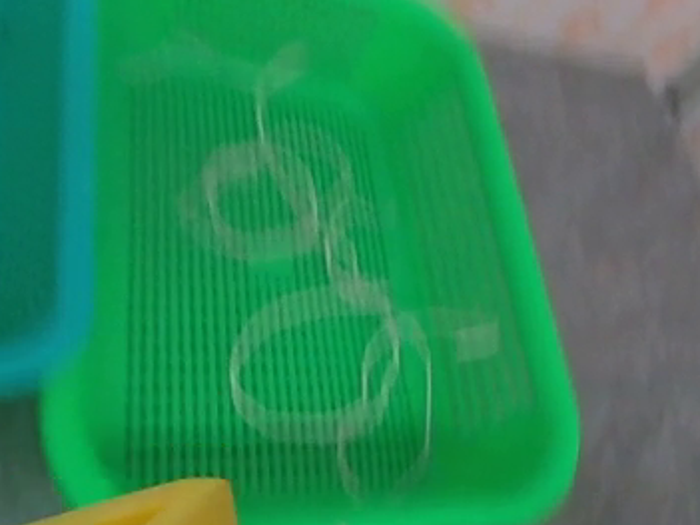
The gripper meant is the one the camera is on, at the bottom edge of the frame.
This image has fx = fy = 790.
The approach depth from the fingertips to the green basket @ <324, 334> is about 33.4 cm.
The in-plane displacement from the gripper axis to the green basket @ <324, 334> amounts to 9.4 cm to the left and 19.8 cm down.
